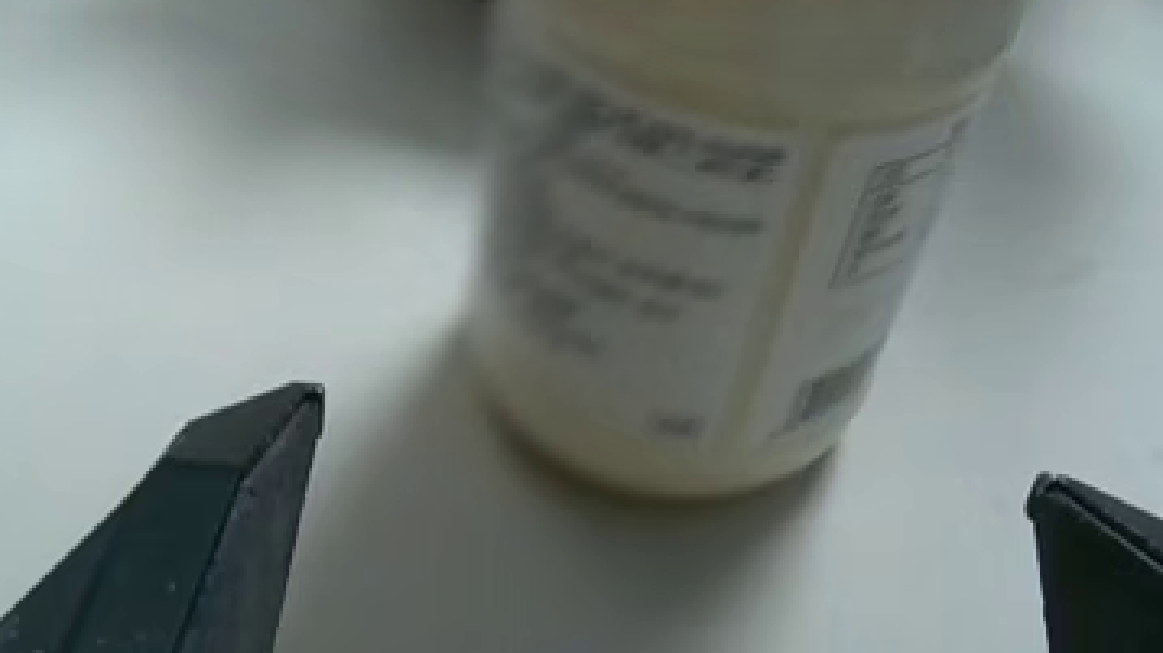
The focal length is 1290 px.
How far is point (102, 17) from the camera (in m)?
0.23
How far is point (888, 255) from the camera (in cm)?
14.8
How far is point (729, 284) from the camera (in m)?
0.14
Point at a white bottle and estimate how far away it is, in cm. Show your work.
Pixel: (768, 73)
Opposite edges: (496, 12), (1000, 68)
Span in the image = √((1000 - 496)² + (68 - 12)²) = 507 px
True span ≈ 5.4 cm
Depth = focal length · true span / span in the image = 1290 · 5.4 / 507 = 13.7 cm
